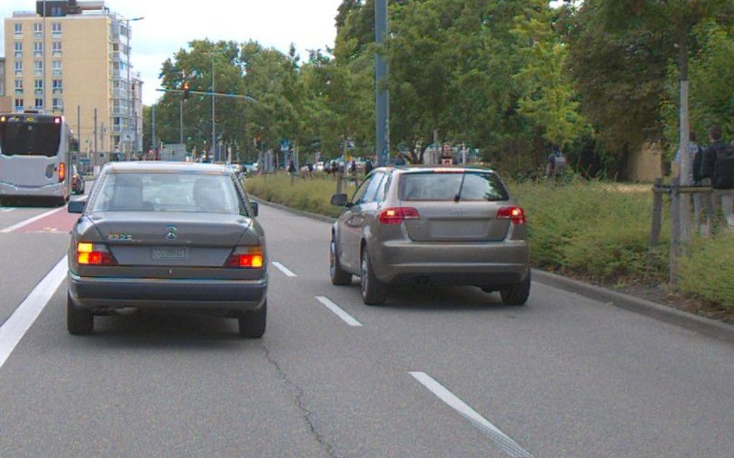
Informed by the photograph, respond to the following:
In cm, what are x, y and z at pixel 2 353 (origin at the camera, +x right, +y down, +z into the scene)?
(-277, 91, 1103)

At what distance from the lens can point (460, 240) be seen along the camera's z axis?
14759mm

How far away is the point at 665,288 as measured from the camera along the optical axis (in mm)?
16098

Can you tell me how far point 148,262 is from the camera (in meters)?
11.1

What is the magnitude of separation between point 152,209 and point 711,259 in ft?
17.1

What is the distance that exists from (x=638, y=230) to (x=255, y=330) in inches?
282

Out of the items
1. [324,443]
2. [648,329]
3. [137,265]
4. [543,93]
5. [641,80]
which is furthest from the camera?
[543,93]

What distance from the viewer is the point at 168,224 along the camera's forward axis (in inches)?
437

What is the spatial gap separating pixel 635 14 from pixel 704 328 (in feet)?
13.3

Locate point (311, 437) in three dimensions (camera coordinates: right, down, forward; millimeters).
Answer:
(-304, 1083, 8067)

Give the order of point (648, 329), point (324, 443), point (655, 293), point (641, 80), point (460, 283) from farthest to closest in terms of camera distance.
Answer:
1. point (641, 80)
2. point (655, 293)
3. point (460, 283)
4. point (648, 329)
5. point (324, 443)

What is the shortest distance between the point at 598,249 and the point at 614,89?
33.7 metres

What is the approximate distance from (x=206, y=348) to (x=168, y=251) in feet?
2.73

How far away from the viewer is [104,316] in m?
11.2

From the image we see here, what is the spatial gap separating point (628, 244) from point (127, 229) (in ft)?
26.6

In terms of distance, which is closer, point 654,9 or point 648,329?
point 648,329

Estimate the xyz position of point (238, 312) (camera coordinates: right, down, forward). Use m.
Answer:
(-1.00, 0.62, 11.46)

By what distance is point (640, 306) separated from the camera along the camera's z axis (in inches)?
605

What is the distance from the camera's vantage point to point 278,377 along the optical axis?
10190 millimetres

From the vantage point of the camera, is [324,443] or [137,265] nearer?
[324,443]

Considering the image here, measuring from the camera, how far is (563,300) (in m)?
16.2

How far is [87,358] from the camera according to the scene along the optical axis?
10.9 meters

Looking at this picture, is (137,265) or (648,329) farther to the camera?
(648,329)
